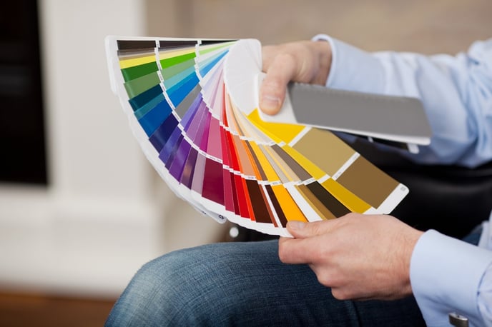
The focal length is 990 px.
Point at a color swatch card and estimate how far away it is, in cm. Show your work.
Pixel: (237, 139)
Opposite edges: (108, 56), (389, 212)
Size in pixels = sqrt((389 - 108)^2 + (212 - 56)^2) = 321 px
Physical size: about 36.0 cm
Depth = focal length * physical size / size in pixels = 990 * 36.0 / 321 = 111.0 cm
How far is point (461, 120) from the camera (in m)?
1.426
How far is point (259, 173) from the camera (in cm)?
110.5
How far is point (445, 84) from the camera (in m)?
1.435
